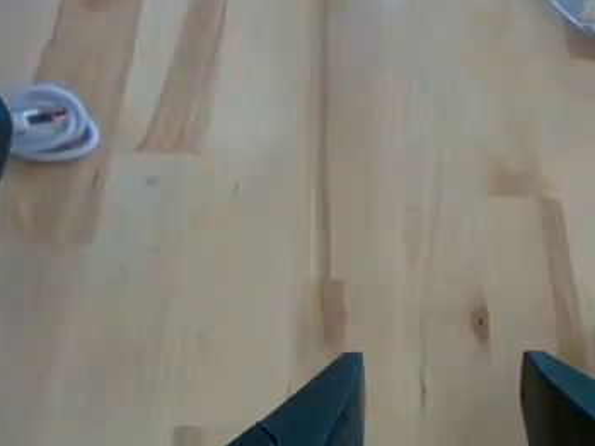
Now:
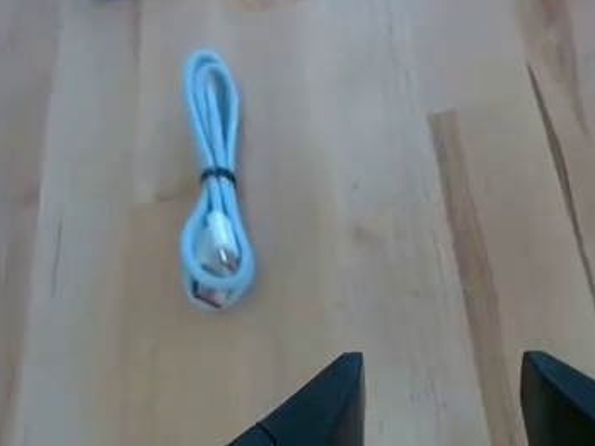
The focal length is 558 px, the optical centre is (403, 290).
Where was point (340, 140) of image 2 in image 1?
[71, 435]
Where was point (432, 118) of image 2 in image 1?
[177, 431]
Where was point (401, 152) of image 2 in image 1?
out of view
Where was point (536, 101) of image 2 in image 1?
hidden
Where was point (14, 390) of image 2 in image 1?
out of view
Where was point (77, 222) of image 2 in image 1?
out of view
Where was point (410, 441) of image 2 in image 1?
out of view
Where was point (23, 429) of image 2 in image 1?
out of view
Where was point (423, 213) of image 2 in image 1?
out of view
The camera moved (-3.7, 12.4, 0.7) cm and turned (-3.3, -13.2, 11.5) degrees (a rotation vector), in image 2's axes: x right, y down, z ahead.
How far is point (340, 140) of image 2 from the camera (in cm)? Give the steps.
Match in image 1: (71, 435)
Lens distortion: small
Without the rotation = (71, 435) rotated by (3.3, 13.2, -11.5) degrees = (257, 434)
Shift in y = 434 - 140 = 294 px
Pixels from centre = 434 - 290 = 144 px
Depth = (focal length × move down - pixels from centre × move ahead) / shift = (558 × 12.4 - 144 × 0.7) / 294 = (6919.2 - 100.8) / 294 = 6818.4 / 294 = 23.2 cm
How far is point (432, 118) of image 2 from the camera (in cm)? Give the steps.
Match in image 1: (177, 431)
Lens distortion: small
Without the rotation = (177, 431) rotated by (3.3, 13.2, -11.5) degrees = (344, 417)
Shift in y = 417 - 118 = 299 px
Pixels from centre = 417 - 290 = 127 px
Depth = (focal length × move down - pixels from centre × move ahead) / shift = (558 × 12.4 - 127 × 0.7) / 299 = (6919.2 - 88.9) / 299 = 6830.3 / 299 = 22.8 cm
